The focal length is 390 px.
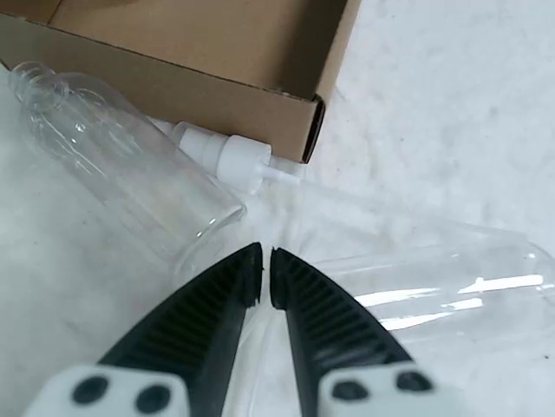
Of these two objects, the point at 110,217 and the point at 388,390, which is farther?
the point at 110,217

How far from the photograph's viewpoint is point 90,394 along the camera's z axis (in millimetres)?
71

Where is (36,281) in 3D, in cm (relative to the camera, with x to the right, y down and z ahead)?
(-10.7, 3.1, 16.9)

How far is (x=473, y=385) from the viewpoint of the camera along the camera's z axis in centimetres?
17.8

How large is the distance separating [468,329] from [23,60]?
0.243 metres

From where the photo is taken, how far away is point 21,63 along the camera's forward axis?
0.596ft

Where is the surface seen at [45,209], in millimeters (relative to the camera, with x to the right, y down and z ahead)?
(-110, 0, 181)

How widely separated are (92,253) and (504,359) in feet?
0.641

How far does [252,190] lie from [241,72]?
0.074 meters

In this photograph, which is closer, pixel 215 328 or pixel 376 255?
pixel 215 328

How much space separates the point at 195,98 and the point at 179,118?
0.027 metres

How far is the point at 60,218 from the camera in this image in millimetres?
180

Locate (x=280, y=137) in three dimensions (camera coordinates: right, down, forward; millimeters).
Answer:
(-2, -32, 177)

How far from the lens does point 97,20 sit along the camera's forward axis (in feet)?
0.735

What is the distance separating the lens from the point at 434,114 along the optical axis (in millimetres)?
225

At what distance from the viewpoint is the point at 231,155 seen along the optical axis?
0.182m

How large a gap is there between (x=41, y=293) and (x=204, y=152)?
9.2cm

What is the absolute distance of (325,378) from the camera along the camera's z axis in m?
0.079

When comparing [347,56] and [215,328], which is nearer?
[215,328]

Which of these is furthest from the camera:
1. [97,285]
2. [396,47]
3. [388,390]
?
[396,47]

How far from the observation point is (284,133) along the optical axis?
0.173 metres

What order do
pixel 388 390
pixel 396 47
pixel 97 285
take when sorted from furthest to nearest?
pixel 396 47 → pixel 97 285 → pixel 388 390

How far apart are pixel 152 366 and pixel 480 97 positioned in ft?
0.750
